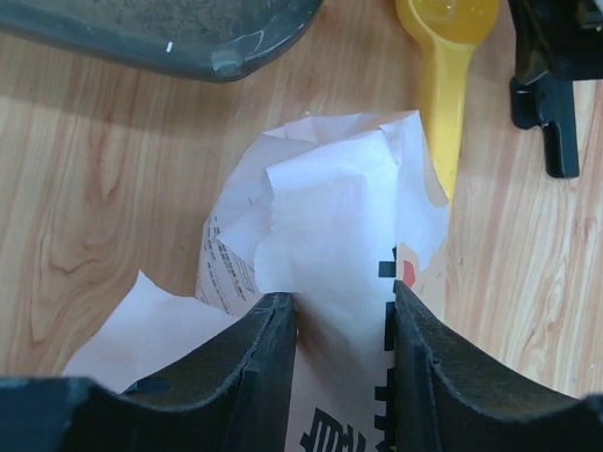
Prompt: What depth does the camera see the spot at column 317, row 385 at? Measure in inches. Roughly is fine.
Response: About 5 inches.

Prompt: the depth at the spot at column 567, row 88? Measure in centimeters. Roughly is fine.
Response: About 31 centimeters.

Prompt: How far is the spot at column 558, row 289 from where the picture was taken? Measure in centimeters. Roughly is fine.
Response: About 32 centimeters.

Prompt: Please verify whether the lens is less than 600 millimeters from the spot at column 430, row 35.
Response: Yes.

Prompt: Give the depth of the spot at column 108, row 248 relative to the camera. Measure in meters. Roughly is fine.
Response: About 0.28 meters.

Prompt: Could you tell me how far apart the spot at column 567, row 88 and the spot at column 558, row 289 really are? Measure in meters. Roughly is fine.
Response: About 0.13 meters.

